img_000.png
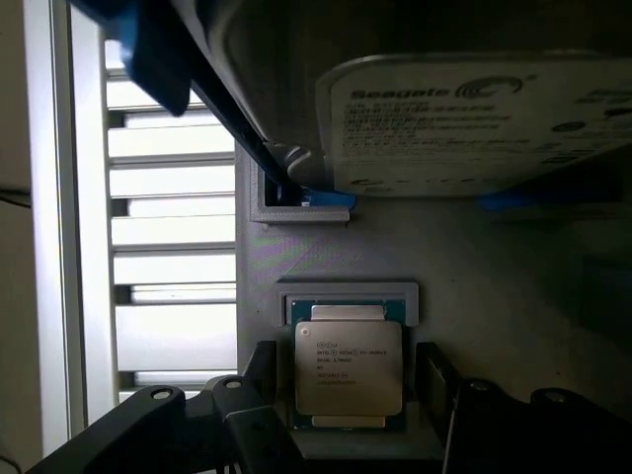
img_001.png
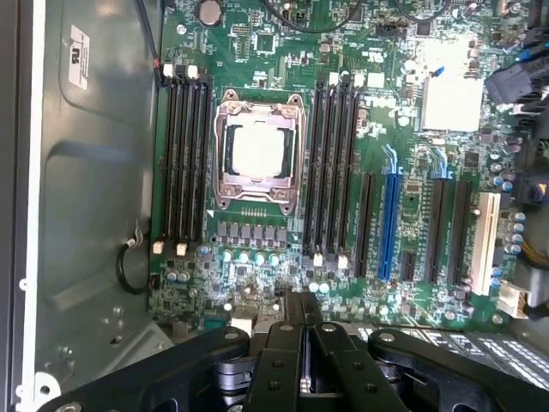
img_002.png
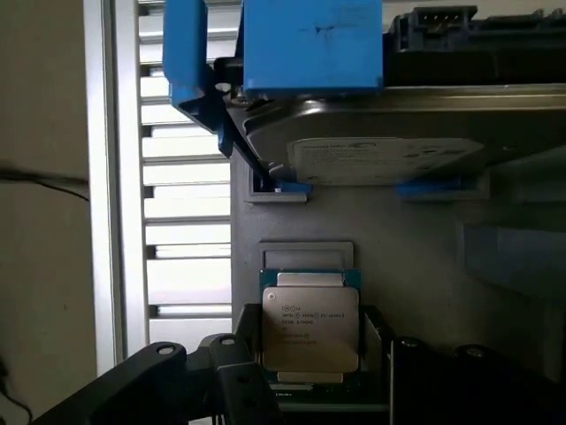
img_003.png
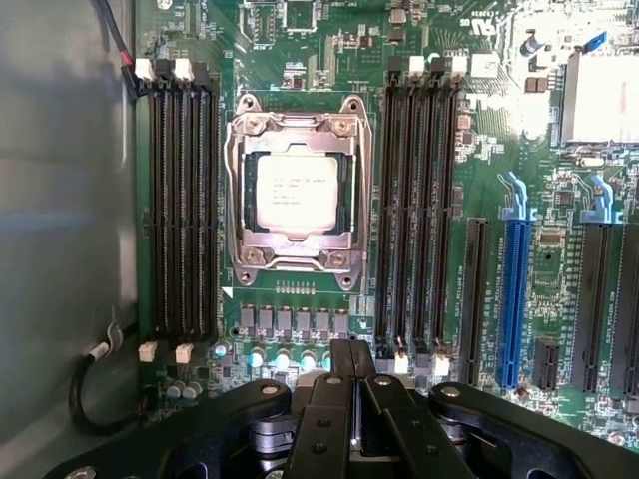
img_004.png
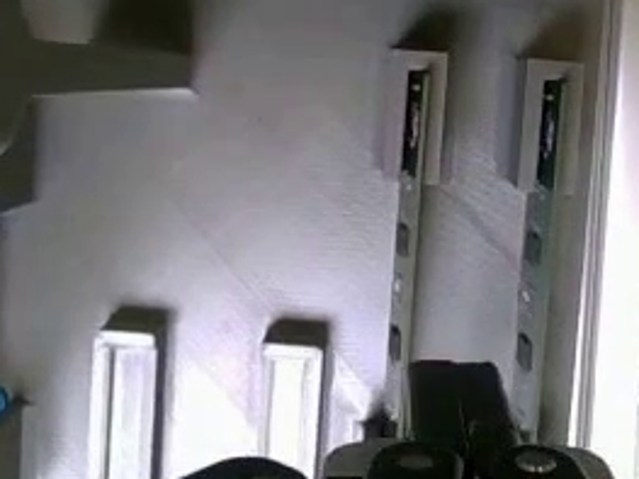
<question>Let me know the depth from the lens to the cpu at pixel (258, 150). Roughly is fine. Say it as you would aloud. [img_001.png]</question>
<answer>twenty-nine centimetres</answer>
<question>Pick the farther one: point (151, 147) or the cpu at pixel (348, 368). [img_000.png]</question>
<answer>point (151, 147)</answer>
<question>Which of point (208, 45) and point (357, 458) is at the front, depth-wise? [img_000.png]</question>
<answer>point (208, 45)</answer>
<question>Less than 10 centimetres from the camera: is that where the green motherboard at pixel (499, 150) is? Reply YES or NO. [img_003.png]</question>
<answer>NO</answer>
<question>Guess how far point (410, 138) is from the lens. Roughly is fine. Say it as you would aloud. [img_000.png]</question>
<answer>seven centimetres</answer>
